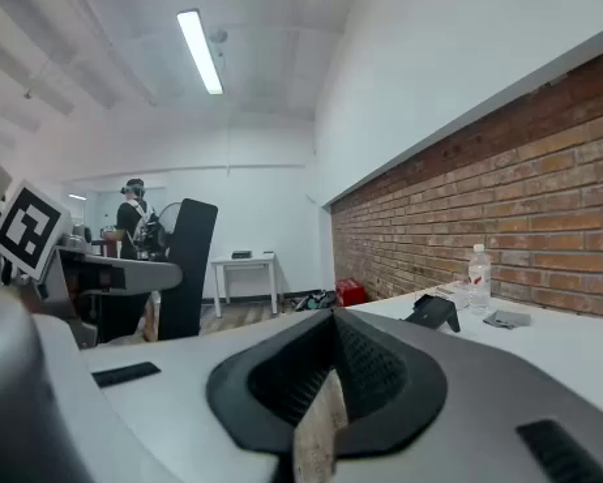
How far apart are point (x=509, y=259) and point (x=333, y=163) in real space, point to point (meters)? 1.95 m
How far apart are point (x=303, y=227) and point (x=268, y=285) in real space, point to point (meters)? 1.04 m
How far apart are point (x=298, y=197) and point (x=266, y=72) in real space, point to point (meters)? 1.94 m
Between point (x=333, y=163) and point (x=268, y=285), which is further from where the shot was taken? Point (x=268, y=285)
